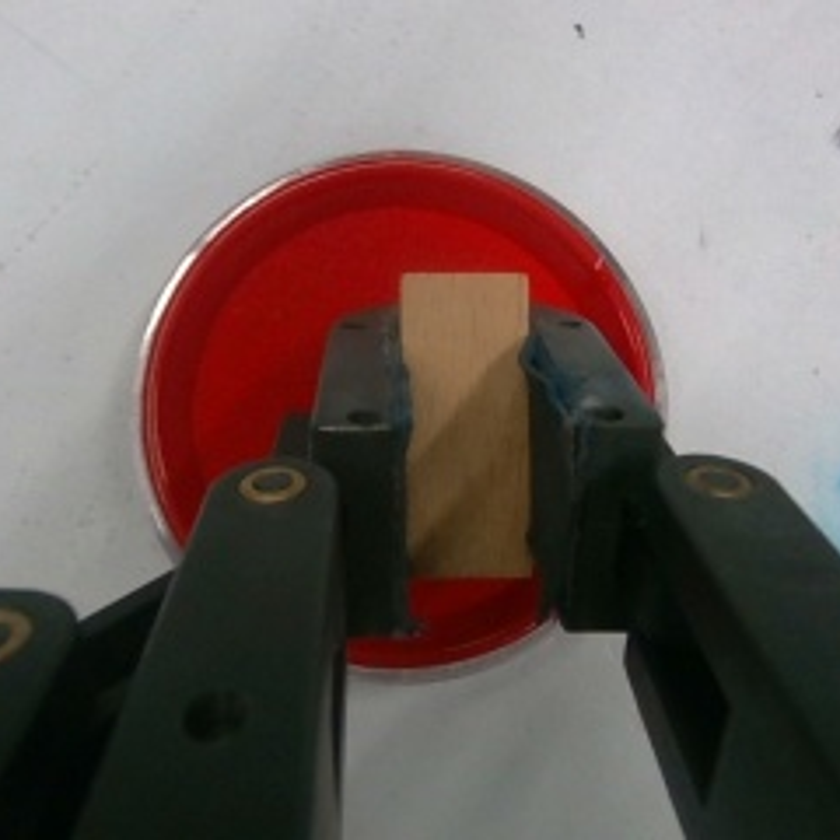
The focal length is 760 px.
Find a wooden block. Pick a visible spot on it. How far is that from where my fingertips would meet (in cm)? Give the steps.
Where the fingertips would meet: at (450, 387), depth ≈ 10.8 cm
Wooden block: at (463, 309), depth ≈ 9.6 cm
Ahead = object depth − fingertip depth = 9.6 − 10.8 = -1.2 cm
Right of the fingertips ≈ 0.1 cm
Down from the fingertips ≈ -0.9 cm
Total distance = √(ahead² + right² + down²) = √((-1.2)² + 0.1² + (-0.9)²) = 1.5 cm
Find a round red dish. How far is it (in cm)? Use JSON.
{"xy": [376, 218], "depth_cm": 11.7}
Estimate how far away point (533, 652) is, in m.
0.12
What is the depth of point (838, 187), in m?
0.13
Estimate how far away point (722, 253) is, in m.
0.13
